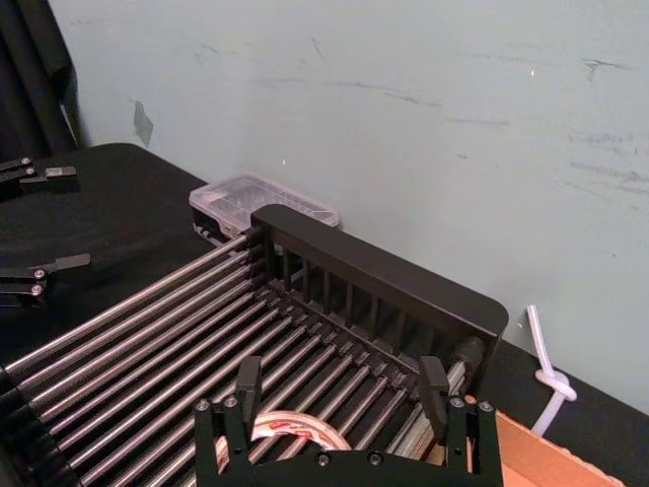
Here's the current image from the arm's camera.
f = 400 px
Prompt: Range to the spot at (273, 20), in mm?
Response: 381 millimetres.

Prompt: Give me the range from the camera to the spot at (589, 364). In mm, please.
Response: 307 millimetres.

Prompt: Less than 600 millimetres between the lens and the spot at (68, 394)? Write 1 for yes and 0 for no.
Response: 1

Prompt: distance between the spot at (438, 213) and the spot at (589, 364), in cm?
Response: 16.6 centimetres.

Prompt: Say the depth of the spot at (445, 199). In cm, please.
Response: 33.4 centimetres.

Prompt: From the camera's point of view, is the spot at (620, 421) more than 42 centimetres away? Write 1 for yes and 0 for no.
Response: 0

